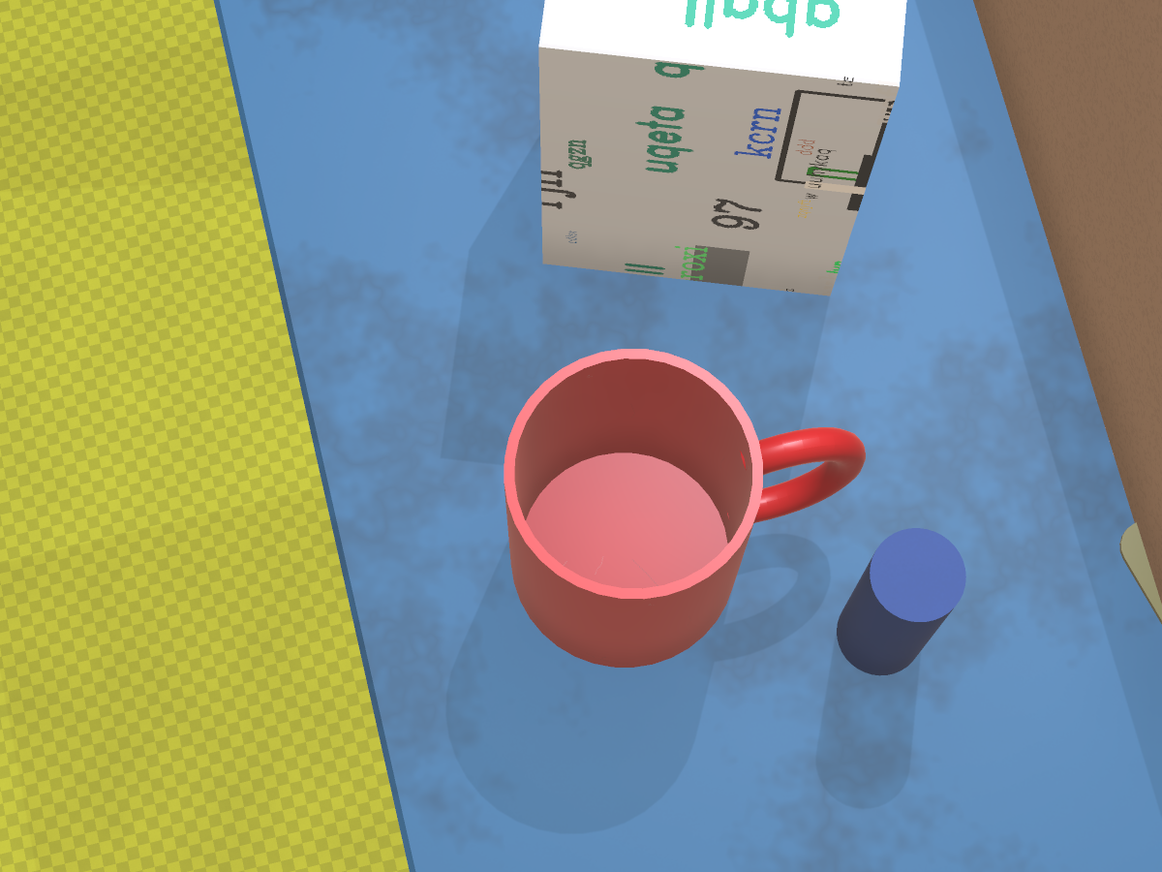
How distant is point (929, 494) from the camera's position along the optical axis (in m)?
0.760

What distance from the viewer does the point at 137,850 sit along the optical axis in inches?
60.56

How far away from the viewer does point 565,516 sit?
2.470ft

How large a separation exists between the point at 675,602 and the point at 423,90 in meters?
0.229

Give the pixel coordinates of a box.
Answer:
[713, 135]

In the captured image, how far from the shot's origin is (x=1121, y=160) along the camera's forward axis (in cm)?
69.2

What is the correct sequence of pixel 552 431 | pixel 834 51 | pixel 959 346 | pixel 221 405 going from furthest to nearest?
pixel 221 405, pixel 959 346, pixel 552 431, pixel 834 51

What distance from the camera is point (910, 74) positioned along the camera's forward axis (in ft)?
2.630

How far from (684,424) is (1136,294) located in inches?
5.56

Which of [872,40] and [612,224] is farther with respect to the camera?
[612,224]

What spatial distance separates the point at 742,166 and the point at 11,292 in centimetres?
106.1

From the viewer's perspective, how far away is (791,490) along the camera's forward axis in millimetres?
728

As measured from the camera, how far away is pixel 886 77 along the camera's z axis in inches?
24.41

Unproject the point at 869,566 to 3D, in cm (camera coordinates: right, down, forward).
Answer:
(8.2, 3.7, 67.3)

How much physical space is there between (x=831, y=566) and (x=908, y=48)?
184mm

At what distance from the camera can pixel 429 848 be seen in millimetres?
727

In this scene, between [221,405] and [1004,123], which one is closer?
[1004,123]

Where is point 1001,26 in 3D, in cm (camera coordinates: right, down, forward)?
(14.0, -13.6, 78.3)
